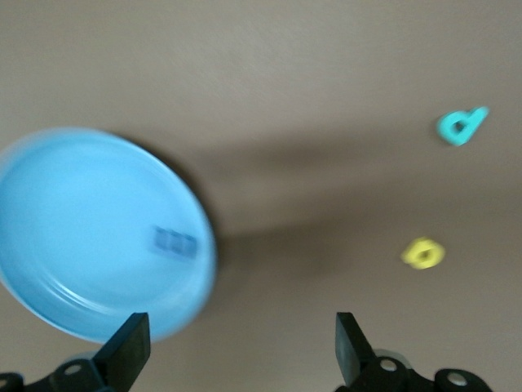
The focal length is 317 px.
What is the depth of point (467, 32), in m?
0.232
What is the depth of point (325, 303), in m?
0.304
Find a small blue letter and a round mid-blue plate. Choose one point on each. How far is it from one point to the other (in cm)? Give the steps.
Small blue letter: pixel (175, 241), depth ~ 28.0 cm
Round mid-blue plate: pixel (49, 269), depth ~ 29.5 cm
Difference across the image ~ 12.7 cm
Depth difference = 29.5 - 28.0 = 1.5 cm
Straight-line distance = sqrt(difference across the image**2 + depth difference**2) = sqrt(12.7**2 + 1.5**2) = 12.8 cm
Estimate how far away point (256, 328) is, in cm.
31.6
